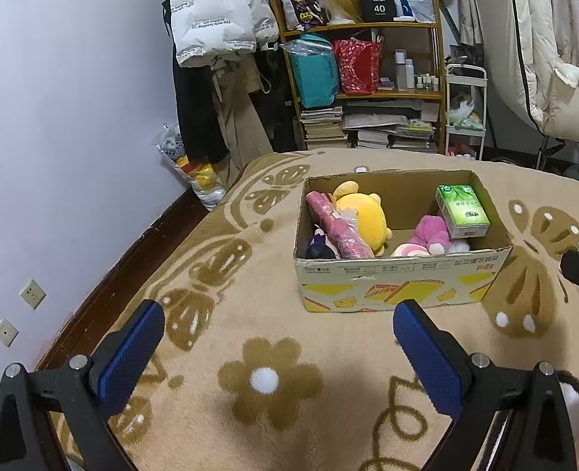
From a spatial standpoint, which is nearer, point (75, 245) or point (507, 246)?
point (507, 246)

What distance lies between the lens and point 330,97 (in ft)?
3.527

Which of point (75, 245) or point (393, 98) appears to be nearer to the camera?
point (75, 245)

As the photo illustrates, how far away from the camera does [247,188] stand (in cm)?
62.9

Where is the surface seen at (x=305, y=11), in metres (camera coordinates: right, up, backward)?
(0.075, 0.918, -0.860)

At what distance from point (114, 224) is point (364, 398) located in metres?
1.160

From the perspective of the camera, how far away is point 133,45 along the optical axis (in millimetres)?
865

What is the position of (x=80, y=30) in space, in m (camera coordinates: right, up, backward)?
(-0.823, 0.803, -0.612)

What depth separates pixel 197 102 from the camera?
3.282ft

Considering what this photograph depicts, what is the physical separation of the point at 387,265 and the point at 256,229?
10.63 inches

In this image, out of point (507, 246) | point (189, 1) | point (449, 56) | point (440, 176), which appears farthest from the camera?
point (449, 56)

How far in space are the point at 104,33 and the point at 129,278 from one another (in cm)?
110.4

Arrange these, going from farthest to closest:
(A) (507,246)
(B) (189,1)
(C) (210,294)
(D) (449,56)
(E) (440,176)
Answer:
(D) (449,56), (B) (189,1), (C) (210,294), (E) (440,176), (A) (507,246)

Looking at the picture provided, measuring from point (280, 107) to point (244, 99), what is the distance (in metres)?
0.204

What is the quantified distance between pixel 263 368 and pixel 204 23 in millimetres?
975

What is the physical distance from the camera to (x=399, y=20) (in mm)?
785

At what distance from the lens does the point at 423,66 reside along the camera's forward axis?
1.045 metres

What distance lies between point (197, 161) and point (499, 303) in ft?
3.934

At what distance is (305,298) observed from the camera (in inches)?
12.55

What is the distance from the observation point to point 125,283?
3.520ft

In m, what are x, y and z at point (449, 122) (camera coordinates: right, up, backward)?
(0.700, 0.478, -0.979)

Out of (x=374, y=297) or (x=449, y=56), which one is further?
(x=449, y=56)

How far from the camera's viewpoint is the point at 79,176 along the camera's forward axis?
826mm
